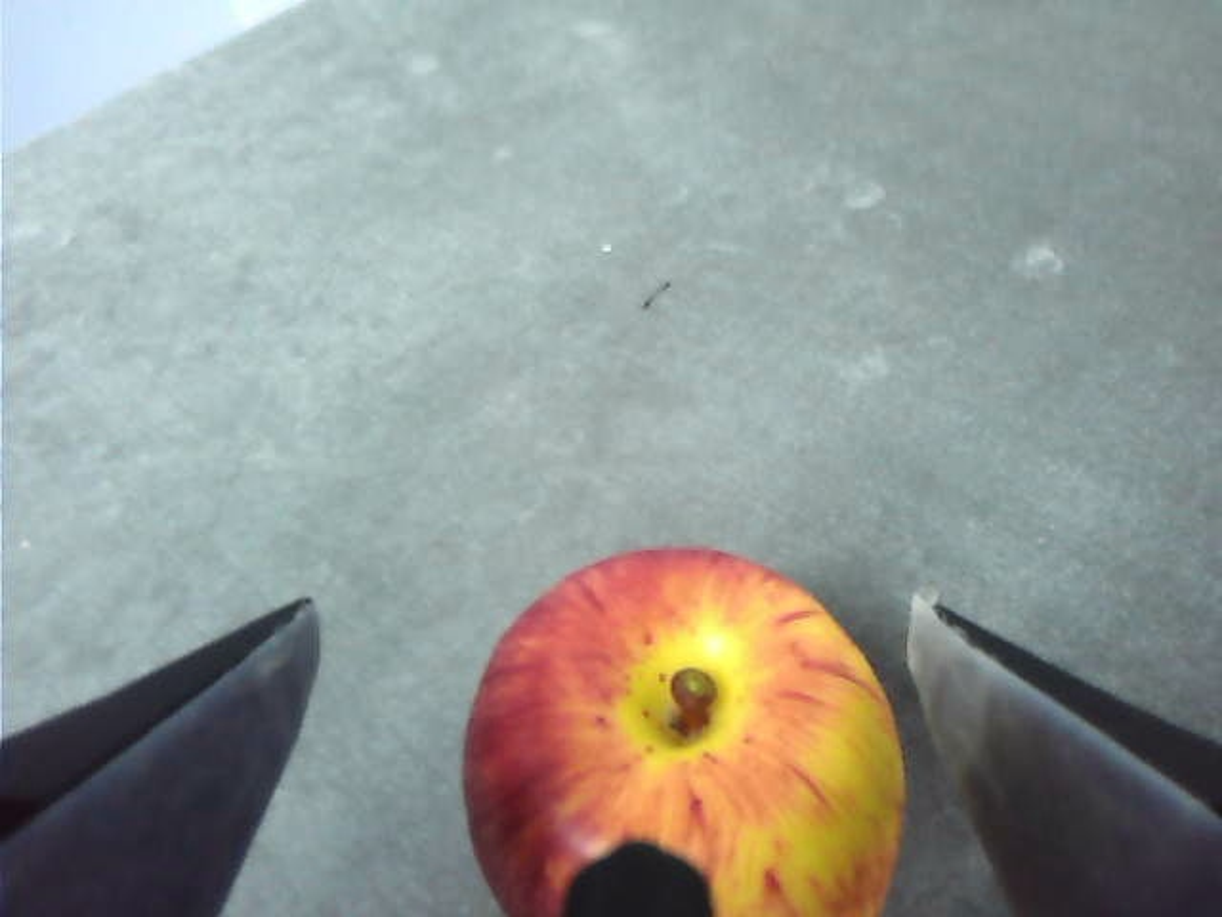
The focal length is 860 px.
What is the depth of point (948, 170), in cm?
30.1
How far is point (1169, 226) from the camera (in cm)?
26.6
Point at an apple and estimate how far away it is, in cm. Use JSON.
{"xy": [676, 702], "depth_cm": 12.6}
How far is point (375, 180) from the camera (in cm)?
35.2
